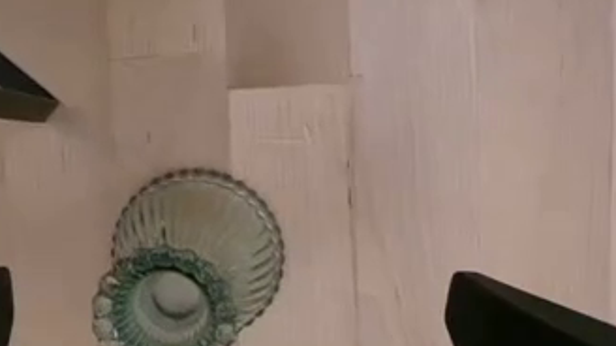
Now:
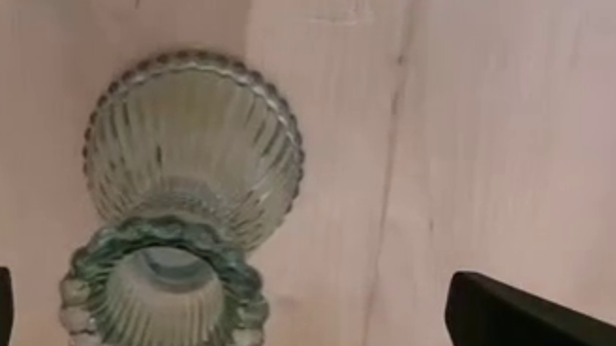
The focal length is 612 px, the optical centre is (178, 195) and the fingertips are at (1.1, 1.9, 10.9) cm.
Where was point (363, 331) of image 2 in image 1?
out of view
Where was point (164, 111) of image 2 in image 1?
[170, 211]
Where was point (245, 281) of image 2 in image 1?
[224, 297]
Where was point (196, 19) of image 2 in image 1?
[192, 147]
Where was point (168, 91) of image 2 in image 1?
[172, 195]
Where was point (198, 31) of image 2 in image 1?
[194, 155]
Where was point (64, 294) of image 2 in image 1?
[95, 308]
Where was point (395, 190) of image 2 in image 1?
[361, 270]
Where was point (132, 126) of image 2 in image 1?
[145, 221]
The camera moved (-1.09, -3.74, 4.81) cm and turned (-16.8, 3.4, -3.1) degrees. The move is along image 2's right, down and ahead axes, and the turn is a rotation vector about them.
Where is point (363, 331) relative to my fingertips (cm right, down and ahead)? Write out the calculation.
Same point in image 1: out of view, so can't triangulate
Depth by eye ≈ 21.3 cm
Right of the camera = (x - centre x) × depth / focal length = (363 - 178) × 21.3 / 612 = 6.4 cm
Down from the camera = (y - centre y) × depth / focal length = (331 - 195) × 21.3 / 612 = 4.7 cm
From the fingertips = (right, down, depth) - fingertips = (6.4, 4.7, 21.3) - (1.1, 1.9, 10.9) = (5.3, 2.8, 10.4) cm
Is that point where the fingertips would close? no
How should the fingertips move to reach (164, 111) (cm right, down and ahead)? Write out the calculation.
Same point in image 1: (170, 211)
Lens distortion: small
Corrected for the turn = (170, 211) rotated by (16.8, -3.4, 3.1) degrees = (137, 26)
Shift in y = 26 - 111 = -85 px
Pixels from centre = 26 - 195 = -169 px
Depth = (focal length × move down - pixels from centre × move ahead) / shift = (612 × (-3.74) - (-169) × 4.81) / (-85) = (-2288.88 - (-812.89)) / (-85) = -1475.99 / (-85) = 17.4 cm
Right of the camera = (x - centre x) × depth / focal length = (164 - 178) × 17.4 / 612 = -0.4 cm
Down from the camera = (y - centre y) × depth / focal length = (111 - 195) × 17.4 / 612 = -2.4 cm
From the fingertips = (right, down, depth) - fingertips = (-0.4, -2.4, 17.4) - (1.1, 1.9, 10.9) = (-1.5, -4.3, 6.5) cm
Is that point where the fingertips would close? no
